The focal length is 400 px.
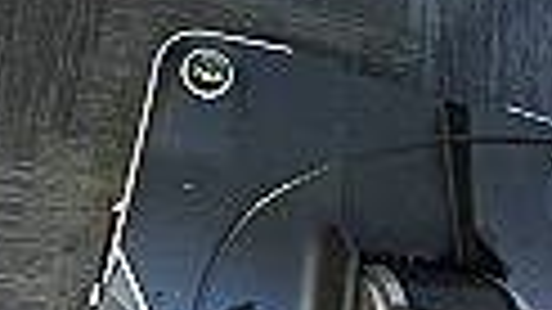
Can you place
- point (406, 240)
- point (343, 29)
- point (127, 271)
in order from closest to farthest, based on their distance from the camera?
point (127, 271) → point (406, 240) → point (343, 29)

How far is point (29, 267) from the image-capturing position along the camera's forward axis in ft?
2.009

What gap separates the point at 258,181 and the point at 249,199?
0.022 m

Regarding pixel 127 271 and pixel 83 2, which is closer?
pixel 127 271

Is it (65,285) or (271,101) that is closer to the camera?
(271,101)

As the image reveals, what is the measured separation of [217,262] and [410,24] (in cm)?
69.4

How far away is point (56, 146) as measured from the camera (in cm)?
63.9

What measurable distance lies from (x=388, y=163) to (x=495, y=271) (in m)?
0.186

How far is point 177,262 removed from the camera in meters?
0.391

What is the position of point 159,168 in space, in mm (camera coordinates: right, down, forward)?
(-114, 13, 406)

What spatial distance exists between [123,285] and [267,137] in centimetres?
20.3

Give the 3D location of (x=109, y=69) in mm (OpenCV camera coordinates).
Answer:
(-268, -139, 673)

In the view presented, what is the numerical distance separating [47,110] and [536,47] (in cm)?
105.7

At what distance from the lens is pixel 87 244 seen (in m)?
0.632

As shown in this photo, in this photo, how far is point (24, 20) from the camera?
0.649 m

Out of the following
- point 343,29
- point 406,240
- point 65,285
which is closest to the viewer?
point 406,240

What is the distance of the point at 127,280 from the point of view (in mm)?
380

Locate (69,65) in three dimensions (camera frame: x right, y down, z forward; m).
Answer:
(-0.324, -0.142, 0.658)

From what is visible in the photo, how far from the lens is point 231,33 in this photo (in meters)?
0.739

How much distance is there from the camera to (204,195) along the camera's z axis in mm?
412

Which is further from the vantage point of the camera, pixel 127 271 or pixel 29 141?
pixel 29 141

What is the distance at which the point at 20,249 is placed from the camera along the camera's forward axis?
24.13 inches

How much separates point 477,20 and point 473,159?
1.763 ft
